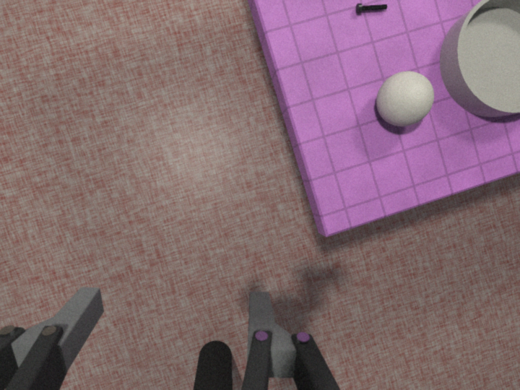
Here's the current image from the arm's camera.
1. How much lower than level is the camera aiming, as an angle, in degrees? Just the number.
84
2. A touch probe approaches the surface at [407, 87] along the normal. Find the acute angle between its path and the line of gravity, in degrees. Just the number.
24
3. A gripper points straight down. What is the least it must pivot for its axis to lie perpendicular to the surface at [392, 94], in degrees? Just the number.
52
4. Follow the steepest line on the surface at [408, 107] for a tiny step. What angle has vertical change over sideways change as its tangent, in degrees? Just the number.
36
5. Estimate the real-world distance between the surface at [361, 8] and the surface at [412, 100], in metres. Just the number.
0.094
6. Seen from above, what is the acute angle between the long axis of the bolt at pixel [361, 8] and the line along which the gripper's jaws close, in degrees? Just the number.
7
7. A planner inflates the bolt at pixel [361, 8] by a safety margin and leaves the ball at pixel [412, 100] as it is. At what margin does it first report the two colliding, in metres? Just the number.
0.060
